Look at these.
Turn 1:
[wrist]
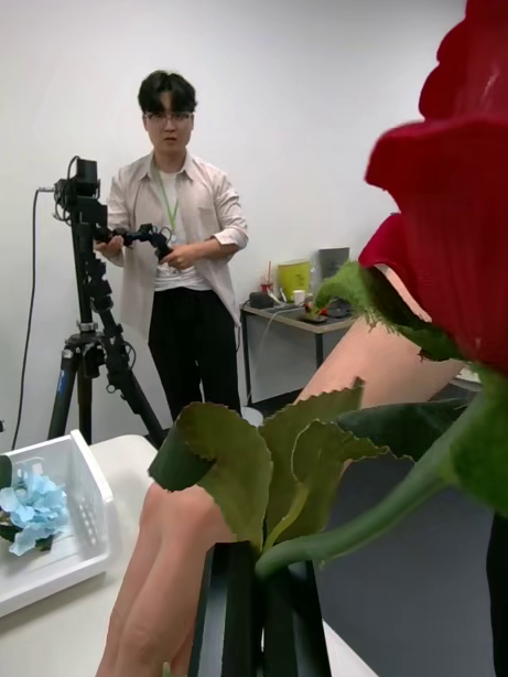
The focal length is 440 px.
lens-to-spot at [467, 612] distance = 4.3 feet
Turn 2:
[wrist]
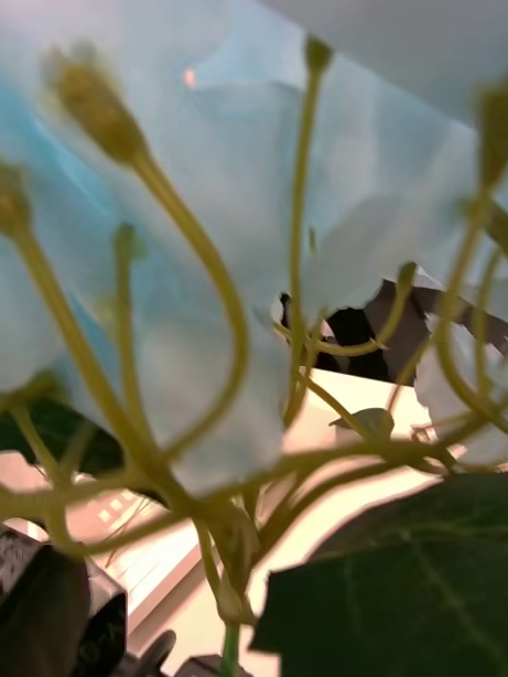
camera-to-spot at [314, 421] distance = 2.2 feet
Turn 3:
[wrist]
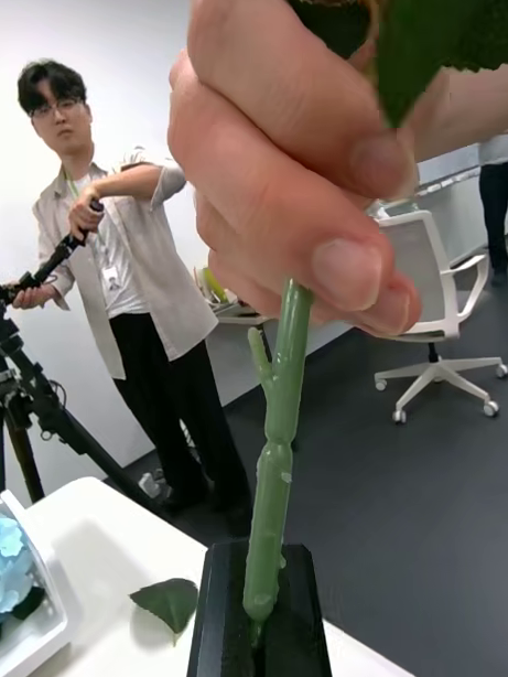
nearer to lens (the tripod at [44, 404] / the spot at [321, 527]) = the tripod at [44, 404]
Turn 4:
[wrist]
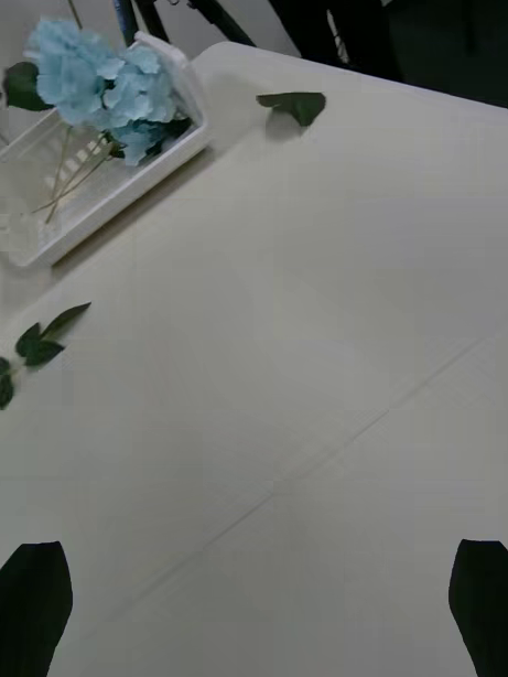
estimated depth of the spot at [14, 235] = 2.1 feet
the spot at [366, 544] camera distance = 0.8 feet
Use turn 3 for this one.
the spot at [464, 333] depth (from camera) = 9.0 feet
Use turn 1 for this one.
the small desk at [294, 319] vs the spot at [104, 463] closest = the spot at [104, 463]
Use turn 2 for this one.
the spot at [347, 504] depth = 1.7 feet
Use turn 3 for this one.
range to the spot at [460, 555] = 4.3 feet
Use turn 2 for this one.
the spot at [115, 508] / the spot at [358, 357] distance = 4.4 feet
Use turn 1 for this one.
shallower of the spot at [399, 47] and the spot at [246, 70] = the spot at [246, 70]
